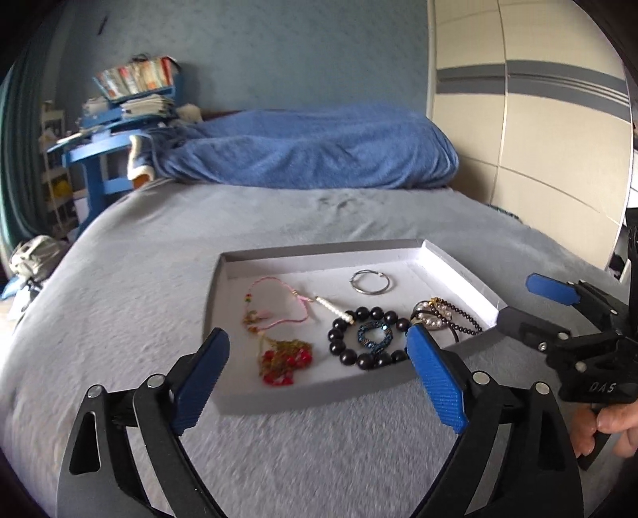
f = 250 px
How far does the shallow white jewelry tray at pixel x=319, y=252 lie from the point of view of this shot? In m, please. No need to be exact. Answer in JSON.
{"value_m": 0.31}

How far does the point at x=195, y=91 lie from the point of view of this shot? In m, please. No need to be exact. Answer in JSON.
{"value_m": 1.20}

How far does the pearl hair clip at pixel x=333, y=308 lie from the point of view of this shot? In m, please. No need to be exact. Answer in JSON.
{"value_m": 0.25}

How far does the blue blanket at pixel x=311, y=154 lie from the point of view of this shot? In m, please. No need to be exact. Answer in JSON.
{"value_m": 0.86}

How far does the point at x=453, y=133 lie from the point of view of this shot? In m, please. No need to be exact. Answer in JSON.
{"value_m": 1.48}

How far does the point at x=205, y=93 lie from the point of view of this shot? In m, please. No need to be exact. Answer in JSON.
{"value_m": 1.23}

